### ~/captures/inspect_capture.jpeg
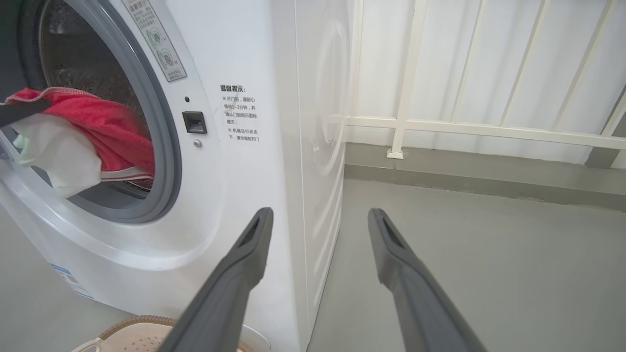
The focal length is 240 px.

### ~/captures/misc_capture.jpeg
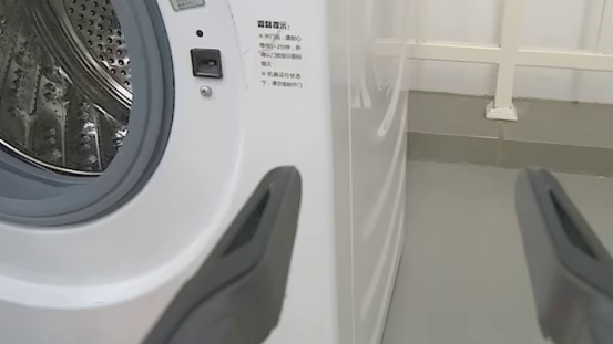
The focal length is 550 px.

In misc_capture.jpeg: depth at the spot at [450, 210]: 107.8 cm
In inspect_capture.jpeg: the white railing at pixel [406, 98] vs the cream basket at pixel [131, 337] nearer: The cream basket
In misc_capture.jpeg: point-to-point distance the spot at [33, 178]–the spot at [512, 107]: 103.0 cm
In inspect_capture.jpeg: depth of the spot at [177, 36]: 19.8 cm
